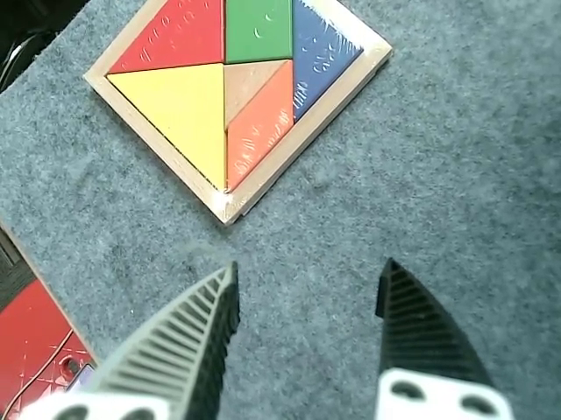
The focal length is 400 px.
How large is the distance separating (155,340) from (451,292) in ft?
0.517

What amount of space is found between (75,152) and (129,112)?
0.157 ft

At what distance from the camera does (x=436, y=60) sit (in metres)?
0.212

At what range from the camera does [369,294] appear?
20.9 cm

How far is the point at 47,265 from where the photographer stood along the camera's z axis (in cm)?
25.1

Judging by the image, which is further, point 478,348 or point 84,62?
point 84,62

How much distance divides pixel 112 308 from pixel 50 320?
497 mm

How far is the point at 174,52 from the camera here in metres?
0.236

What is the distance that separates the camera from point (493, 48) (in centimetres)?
20.6

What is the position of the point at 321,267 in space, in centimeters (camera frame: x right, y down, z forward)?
(2.6, 3.0, 21.5)

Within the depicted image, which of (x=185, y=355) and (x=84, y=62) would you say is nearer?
(x=185, y=355)

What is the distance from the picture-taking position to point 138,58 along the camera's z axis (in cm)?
24.1

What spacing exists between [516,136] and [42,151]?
0.280 m

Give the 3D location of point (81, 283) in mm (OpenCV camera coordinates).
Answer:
(-118, 44, 244)

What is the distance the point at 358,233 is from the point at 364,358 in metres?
0.065

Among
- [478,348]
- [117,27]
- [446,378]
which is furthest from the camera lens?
[117,27]

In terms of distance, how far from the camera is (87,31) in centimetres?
26.0

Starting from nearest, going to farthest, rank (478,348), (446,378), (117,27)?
(446,378)
(478,348)
(117,27)

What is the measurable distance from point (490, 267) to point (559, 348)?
0.049 meters

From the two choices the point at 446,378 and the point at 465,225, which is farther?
the point at 465,225

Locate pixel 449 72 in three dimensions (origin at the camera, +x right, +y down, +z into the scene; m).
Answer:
(0.093, -0.074, 0.210)

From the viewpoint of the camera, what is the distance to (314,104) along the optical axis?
217 mm

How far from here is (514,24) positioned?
20.4 cm
